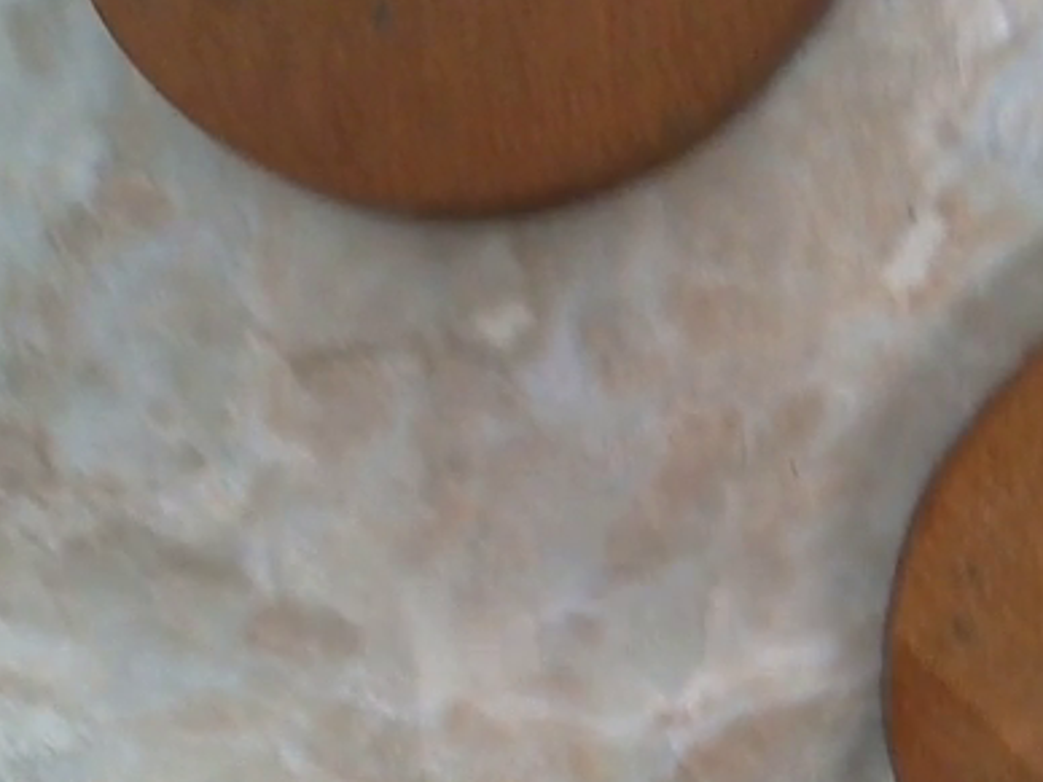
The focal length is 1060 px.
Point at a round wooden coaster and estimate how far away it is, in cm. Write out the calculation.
Location: (418, 30)
Edge pixels: (114, 34), (802, 34)
Size in the image = 802 − 114 = 688 px
Actual size ≈ 8.7 cm
Distance from the camera = focal length × actual size ÷ size in the image = 1060 × 8.7 ÷ 688 = 13.4 cm
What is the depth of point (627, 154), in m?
0.126
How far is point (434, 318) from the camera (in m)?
0.142
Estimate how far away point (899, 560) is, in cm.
12.7
